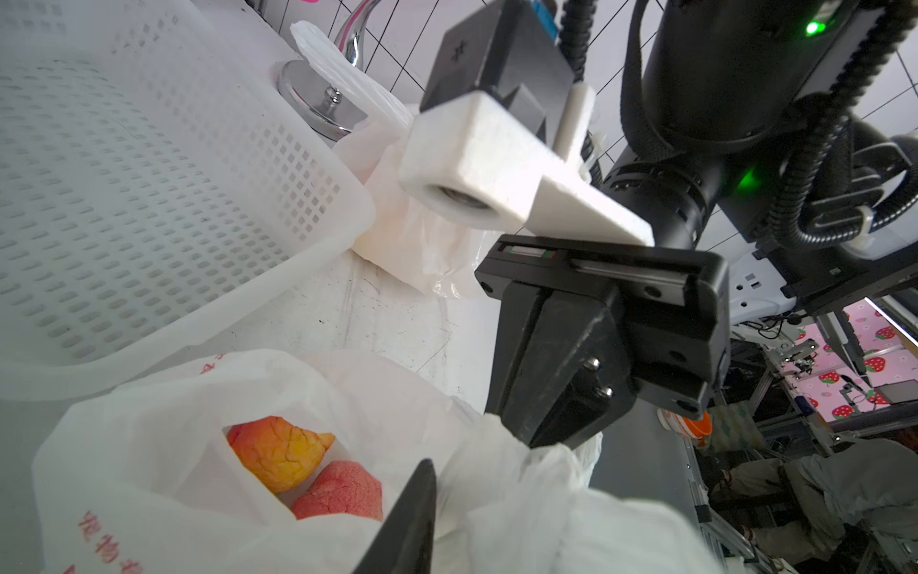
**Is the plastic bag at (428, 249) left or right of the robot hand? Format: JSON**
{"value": "left"}

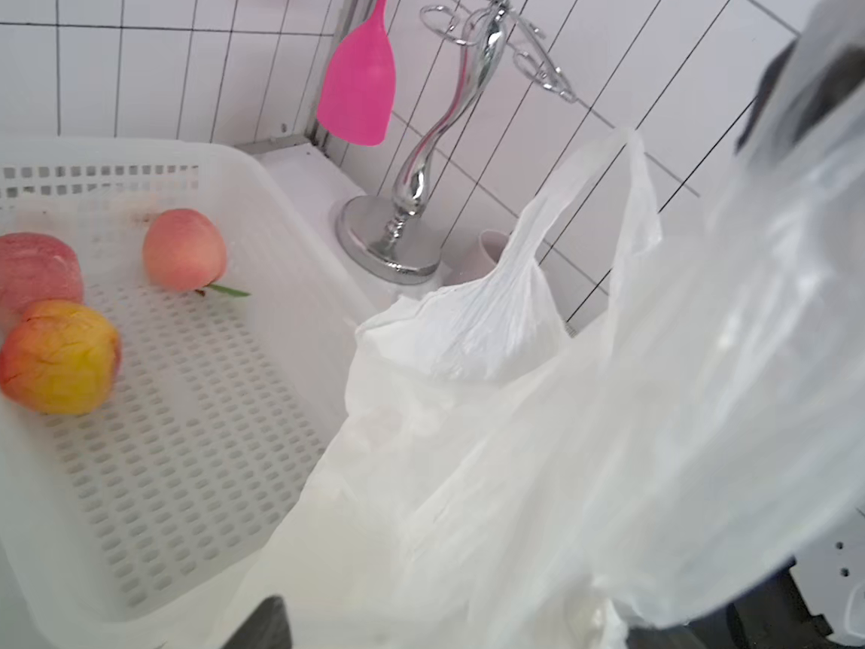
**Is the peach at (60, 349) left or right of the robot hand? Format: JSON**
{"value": "left"}

